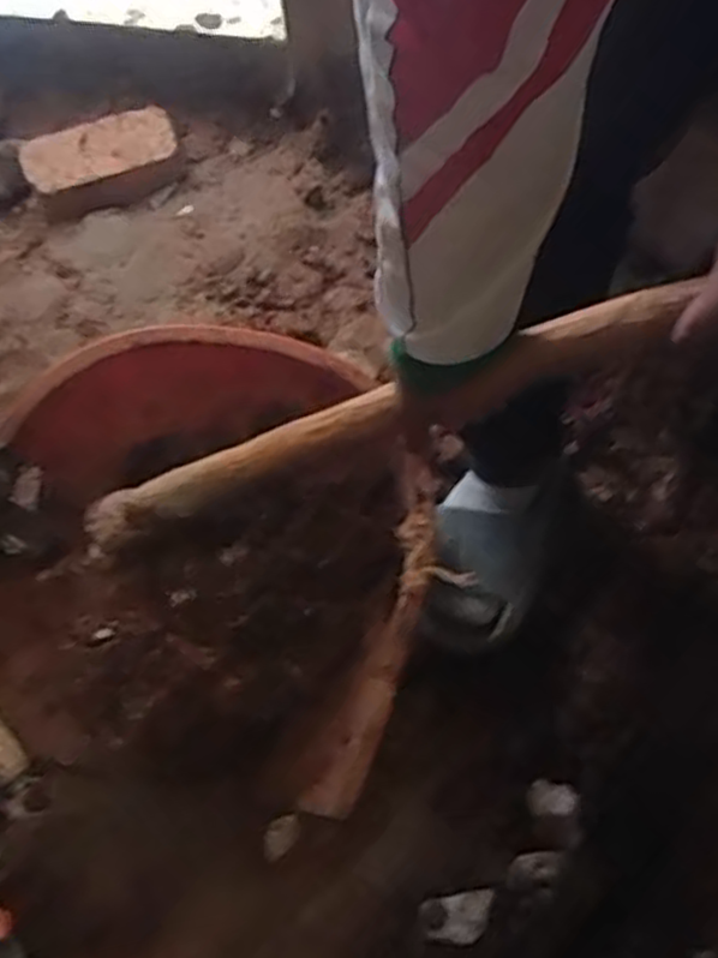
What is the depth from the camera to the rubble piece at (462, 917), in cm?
69.0
